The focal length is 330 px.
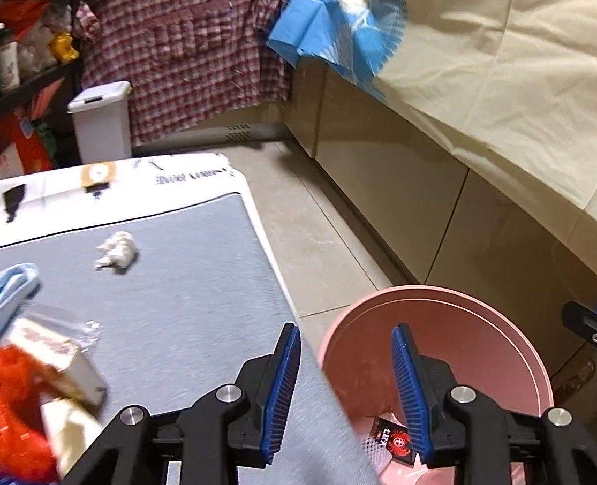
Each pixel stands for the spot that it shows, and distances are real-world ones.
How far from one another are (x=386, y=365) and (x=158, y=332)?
12.00 inches

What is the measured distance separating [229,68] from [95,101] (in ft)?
1.68

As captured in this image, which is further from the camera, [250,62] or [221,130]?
[221,130]

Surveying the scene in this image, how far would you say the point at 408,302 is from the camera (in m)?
0.37

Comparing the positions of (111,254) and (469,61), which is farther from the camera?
(469,61)

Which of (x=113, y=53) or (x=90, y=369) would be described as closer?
(x=90, y=369)

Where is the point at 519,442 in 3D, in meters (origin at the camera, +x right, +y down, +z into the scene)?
(0.051, 0.049, 0.055)

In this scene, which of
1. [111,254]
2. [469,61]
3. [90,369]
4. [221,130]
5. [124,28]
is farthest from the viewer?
[221,130]

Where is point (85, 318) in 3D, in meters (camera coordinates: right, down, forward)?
(-0.201, 0.067, 0.255)

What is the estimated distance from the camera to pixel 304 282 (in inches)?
30.07

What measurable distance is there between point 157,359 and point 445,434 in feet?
0.75

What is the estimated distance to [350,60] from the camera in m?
0.61

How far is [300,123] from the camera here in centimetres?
111.6

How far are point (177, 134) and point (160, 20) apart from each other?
46.9cm

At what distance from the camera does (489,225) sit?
42.3cm

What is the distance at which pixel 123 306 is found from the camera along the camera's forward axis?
271 millimetres

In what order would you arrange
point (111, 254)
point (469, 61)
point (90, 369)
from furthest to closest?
point (469, 61)
point (111, 254)
point (90, 369)

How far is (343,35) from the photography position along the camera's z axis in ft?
2.02

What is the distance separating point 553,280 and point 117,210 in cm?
56.9

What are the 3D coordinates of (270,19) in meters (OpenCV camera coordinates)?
(-0.130, -0.787, 0.976)

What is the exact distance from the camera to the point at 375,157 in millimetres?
705

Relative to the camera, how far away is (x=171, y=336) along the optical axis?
251 millimetres

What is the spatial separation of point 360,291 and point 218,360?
55.0 centimetres
